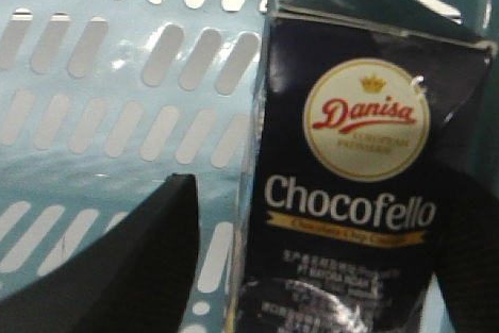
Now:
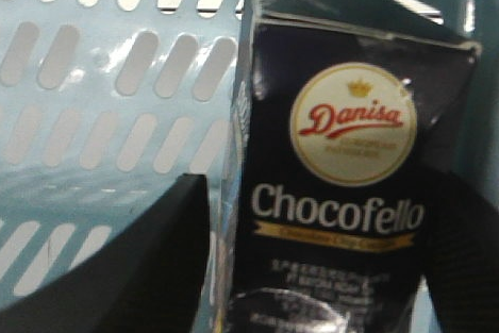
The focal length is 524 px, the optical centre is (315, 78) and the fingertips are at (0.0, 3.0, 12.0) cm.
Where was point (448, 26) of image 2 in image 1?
[467, 25]
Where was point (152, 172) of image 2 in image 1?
[175, 162]
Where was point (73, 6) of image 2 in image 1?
out of view
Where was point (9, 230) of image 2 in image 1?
[35, 213]
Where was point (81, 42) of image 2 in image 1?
[109, 33]
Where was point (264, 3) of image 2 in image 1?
out of view
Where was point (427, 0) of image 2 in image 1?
[448, 0]
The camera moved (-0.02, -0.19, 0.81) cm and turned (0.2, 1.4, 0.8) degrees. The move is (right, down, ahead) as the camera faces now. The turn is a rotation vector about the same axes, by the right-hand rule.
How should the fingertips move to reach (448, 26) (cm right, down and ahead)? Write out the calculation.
Same point in image 1: (467, 25)
Lens distortion: small
Corrected for the turn = (467, 25) rotated by (-0.2, -1.4, -0.8) degrees = (452, 25)
Parallax in x = 452 - 448 = 4 px, too small to triangulate
Depth by eye: about 12.0 cm
Right of the camera = (x - centre x) * depth / focal length = (448 - 315) * 12.0 / 524 = 3.0 cm
Down from the camera = (y - centre y) * depth / focal length = (26 - 78) * 12.0 / 524 = -1.2 cm
Offset = (right, down, depth) - fingertips = (3.0, -1.2, 12.0) - (0.0, 3.0, 12.0) = (3.0, -4.2, 0.0) cm
Between the fingers? no
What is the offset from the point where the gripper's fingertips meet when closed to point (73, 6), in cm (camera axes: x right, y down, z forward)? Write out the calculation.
Same point in image 1: out of view, so can't triangulate
Depth by eye: about 22.5 cm
Right of the camera = (x - centre x) * depth / focal length = (73 - 315) * 22.5 / 524 = -10.4 cm
Down from the camera = (y - centre y) * depth / focal length = (6 - 78) * 22.5 / 524 = -3.1 cm
Offset = (right, down, depth) - fingertips = (-10.4, -3.1, 22.5) - (0.0, 3.0, 12.0) = (-10.4, -6.1, 10.5) cm
Between the fingers? no
